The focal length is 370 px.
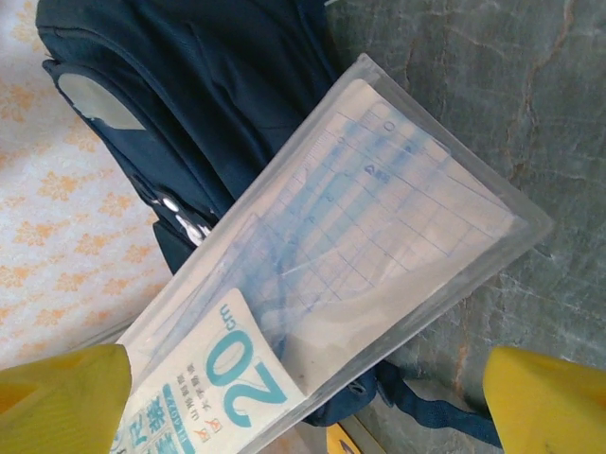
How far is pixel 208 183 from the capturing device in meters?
0.183

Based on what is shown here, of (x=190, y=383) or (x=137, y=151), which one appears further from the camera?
(x=137, y=151)

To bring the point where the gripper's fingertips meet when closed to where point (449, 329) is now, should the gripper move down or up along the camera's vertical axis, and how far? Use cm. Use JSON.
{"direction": "down", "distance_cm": 2.4}

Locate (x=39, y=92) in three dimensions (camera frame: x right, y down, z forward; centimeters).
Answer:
(-33.1, -16.3, 45.3)

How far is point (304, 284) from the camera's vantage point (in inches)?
4.92

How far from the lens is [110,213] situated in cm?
63.5

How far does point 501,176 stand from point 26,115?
0.548 meters

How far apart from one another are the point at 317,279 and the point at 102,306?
80.3 cm

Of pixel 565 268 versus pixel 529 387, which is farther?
pixel 565 268

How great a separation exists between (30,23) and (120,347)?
0.481 metres

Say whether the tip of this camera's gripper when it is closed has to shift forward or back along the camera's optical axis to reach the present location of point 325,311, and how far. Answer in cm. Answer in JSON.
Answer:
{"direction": "forward", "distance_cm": 2.6}

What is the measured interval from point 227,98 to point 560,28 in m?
0.117

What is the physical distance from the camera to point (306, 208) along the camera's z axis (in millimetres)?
128

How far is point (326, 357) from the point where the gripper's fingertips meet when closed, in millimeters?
26

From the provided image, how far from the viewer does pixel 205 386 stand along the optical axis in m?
0.138

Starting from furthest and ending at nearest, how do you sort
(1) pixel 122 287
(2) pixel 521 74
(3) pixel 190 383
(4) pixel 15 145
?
(1) pixel 122 287 > (4) pixel 15 145 > (3) pixel 190 383 > (2) pixel 521 74

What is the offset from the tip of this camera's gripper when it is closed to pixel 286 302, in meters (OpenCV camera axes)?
(-0.007, -0.008, 0.035)

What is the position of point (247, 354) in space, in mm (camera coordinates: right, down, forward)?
(-21, 46, 131)

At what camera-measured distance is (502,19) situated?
0.394 feet

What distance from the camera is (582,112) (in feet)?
0.369

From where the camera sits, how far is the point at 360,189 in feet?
0.385

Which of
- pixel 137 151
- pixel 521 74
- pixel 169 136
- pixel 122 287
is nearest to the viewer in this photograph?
pixel 521 74

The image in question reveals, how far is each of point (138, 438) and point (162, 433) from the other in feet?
0.053

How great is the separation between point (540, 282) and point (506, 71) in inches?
3.29

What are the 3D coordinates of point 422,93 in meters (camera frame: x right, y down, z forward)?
(0.049, -0.056, 0.157)

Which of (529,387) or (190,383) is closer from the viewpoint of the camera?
(529,387)

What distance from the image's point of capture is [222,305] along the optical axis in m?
0.143
